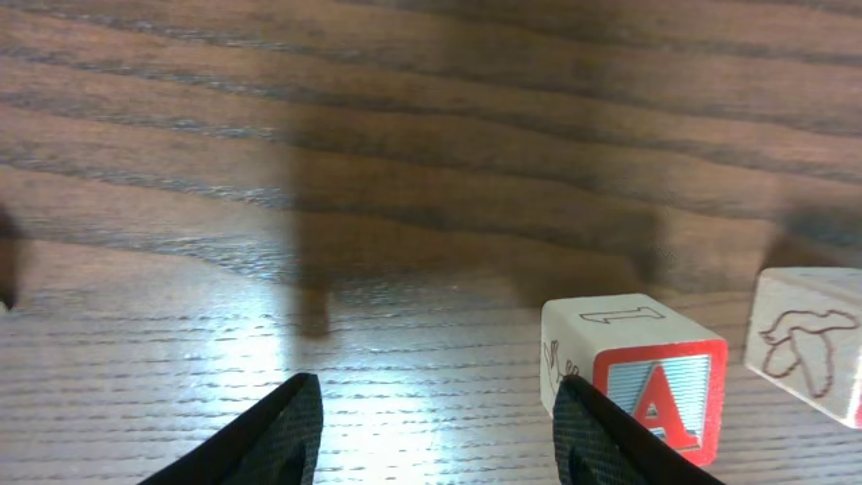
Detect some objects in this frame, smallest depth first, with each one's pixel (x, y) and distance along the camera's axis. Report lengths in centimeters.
- wooden alphabet block: [659, 365]; 8.9 cm
- wooden alphabet block: [804, 336]; 10.8 cm

